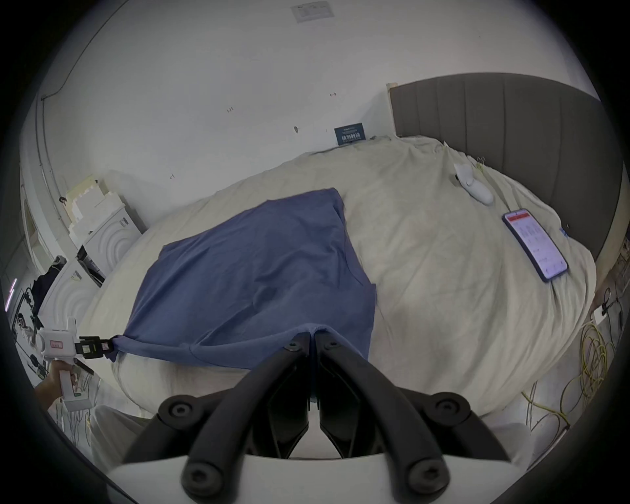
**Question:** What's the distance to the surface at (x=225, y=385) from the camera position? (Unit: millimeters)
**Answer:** It's roughly 195 mm from the lens.

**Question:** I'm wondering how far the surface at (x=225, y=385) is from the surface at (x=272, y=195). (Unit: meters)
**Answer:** Approximately 0.549 m.

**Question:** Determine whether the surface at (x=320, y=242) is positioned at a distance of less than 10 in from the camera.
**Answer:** no

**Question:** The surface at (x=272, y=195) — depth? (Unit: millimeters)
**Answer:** It's roughly 596 mm from the lens.

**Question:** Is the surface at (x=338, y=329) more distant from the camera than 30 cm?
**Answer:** no

